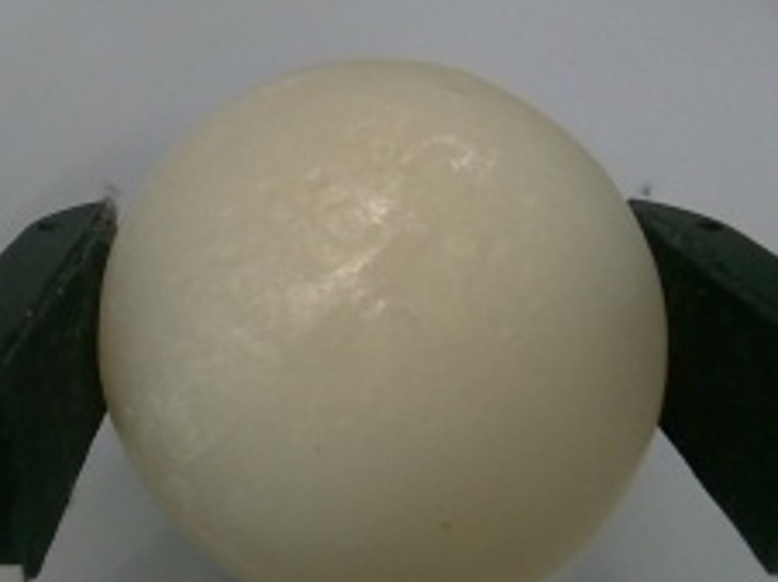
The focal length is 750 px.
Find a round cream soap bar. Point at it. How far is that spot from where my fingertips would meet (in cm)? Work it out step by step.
Where the fingertips would meet: at (353, 256), depth ≈ 11.4 cm
Round cream soap bar: at (383, 304), depth ≈ 7.2 cm
Forward = object depth - fingertip depth = 7.2 - 11.4 = -4.2 cm
Right of the fingertips ≈ 0.0 cm
Down from the fingertips ≈ 0.2 cm
Distance = √(forward² + right² + down²) = √((-4.2)² + 0.0² + 0.2²) = 4.2 cm
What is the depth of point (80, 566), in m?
0.124
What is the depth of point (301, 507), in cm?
7.0
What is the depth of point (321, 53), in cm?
16.6
